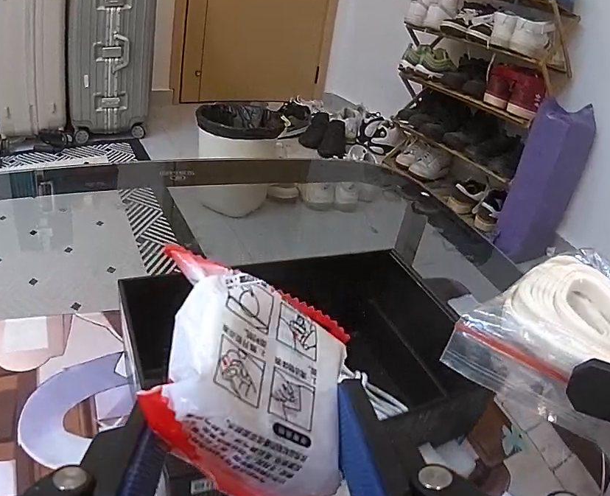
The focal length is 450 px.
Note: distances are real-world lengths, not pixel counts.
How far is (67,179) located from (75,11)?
1343 millimetres

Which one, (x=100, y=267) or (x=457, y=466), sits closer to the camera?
(x=457, y=466)

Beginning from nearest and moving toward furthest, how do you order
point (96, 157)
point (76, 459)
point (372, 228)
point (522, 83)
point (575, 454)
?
1. point (76, 459)
2. point (575, 454)
3. point (372, 228)
4. point (522, 83)
5. point (96, 157)

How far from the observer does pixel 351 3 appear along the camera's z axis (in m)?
2.298

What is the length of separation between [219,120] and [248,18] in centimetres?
123.1

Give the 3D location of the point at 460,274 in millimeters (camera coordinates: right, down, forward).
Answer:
(165, 26, 458)

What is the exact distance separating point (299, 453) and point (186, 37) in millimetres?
2378

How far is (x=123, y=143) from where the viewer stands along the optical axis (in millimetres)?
1697

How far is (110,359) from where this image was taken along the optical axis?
261 mm

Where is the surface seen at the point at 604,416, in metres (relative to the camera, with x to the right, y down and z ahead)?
(0.100, 0.052, 0.117)

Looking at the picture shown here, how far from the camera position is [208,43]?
2.175 m

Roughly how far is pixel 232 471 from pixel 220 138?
1.152m

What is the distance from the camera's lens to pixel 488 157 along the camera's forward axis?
1512mm

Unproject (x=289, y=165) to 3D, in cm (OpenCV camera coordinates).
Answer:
(-2.0, -11.3, 61.2)

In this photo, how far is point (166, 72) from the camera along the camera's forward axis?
2.155m

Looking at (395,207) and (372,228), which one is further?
(395,207)

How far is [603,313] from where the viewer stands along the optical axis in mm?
154

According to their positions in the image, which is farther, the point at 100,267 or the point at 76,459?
the point at 100,267

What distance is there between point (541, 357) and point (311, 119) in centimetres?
204.2

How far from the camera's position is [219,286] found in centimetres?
10.7

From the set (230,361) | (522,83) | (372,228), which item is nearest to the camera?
(230,361)

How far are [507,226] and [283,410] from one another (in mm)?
1517

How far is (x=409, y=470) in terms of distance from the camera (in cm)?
8.0
